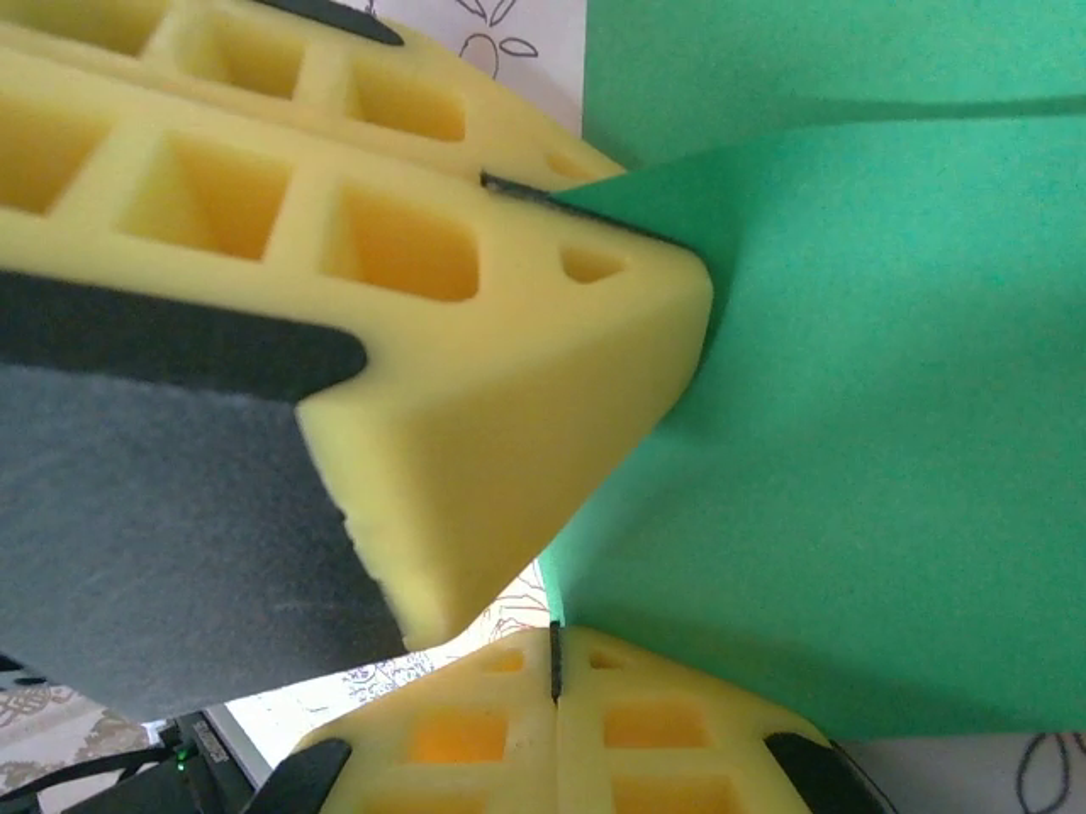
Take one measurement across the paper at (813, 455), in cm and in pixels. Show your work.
Actual size ≈ 5.4 cm
Edges: (813, 129), (813, 718)
Apparent size = 718 - 129 = 589 px
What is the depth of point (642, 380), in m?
0.06
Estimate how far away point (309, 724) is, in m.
0.21
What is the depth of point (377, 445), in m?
0.04
